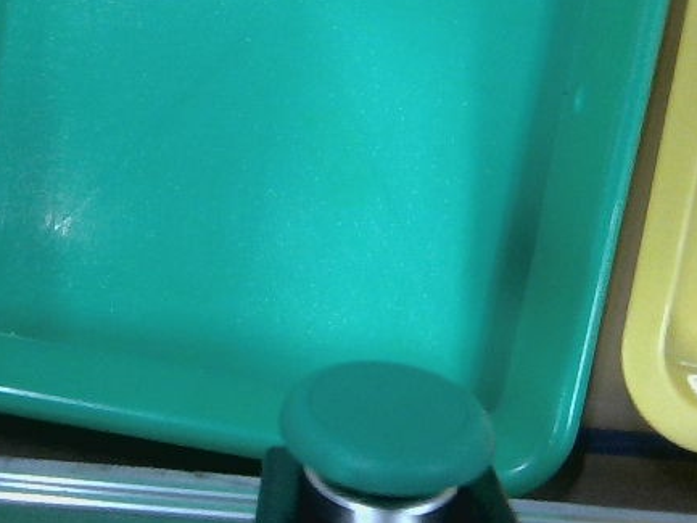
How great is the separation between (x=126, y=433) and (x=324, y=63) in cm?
14.9

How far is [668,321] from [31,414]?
22.0 centimetres

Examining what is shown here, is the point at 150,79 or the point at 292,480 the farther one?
the point at 150,79

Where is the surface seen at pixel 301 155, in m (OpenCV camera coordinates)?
(-0.017, -0.039, 0.273)

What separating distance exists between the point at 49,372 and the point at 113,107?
99 mm

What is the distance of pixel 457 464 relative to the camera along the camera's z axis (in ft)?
0.404

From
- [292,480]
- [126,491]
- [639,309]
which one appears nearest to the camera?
[292,480]

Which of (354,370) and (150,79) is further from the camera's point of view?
(150,79)

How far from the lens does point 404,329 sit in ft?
0.925

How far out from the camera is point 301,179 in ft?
0.900

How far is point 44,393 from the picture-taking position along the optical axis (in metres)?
0.258

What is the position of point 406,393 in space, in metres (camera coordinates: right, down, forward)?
(0.010, 0.024, 0.137)

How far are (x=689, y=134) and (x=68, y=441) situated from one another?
0.247 meters

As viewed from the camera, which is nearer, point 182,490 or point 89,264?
point 182,490

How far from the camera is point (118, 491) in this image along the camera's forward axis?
0.740ft

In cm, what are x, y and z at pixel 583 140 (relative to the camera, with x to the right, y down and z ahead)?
(8.2, -4.2, 26.3)

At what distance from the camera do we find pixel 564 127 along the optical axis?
0.271 m

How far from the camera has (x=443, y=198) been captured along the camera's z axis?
0.276 meters

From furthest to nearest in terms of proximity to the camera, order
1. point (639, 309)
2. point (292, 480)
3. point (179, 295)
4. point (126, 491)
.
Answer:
point (179, 295), point (639, 309), point (126, 491), point (292, 480)

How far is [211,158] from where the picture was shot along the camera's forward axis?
10.73 inches

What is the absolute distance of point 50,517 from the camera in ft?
0.717

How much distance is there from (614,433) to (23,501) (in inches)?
8.21

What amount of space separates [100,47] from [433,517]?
21.3 cm
